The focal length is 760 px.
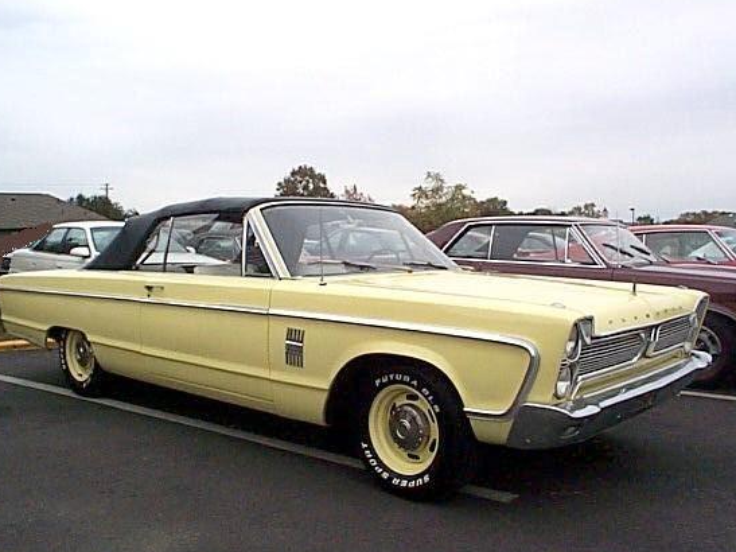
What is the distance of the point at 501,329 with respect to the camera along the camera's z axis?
3.60 metres

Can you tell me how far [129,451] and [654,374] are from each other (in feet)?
10.7

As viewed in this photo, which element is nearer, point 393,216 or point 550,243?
point 393,216

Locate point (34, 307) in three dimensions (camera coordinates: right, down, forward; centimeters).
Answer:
(-287, 27, 651)

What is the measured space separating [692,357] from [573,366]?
1567 mm

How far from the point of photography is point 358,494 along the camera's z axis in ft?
13.6

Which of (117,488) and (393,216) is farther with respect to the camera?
(393,216)

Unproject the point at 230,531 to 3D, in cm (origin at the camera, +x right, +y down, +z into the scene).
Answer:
(-67, 124, 368)

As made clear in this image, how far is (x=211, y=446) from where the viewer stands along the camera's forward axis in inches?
198

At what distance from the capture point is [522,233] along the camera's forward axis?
8.14 metres

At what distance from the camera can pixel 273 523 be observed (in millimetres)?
3777

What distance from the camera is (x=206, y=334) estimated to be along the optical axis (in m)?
4.87

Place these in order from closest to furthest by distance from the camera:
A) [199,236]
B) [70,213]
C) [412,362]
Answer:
[412,362] < [199,236] < [70,213]

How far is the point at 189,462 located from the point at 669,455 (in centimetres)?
302

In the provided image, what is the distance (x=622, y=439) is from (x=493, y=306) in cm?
212

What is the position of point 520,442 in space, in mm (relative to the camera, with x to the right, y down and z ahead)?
(710, 777, 3584)

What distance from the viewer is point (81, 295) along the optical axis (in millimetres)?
5963

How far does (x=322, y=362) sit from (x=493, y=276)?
142 cm

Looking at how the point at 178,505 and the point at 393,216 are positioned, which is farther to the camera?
the point at 393,216

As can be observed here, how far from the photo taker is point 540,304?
3703 mm

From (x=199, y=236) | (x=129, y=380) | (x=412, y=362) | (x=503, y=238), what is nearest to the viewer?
(x=412, y=362)

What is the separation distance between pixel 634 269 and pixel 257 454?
13.7 ft

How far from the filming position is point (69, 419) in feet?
18.7
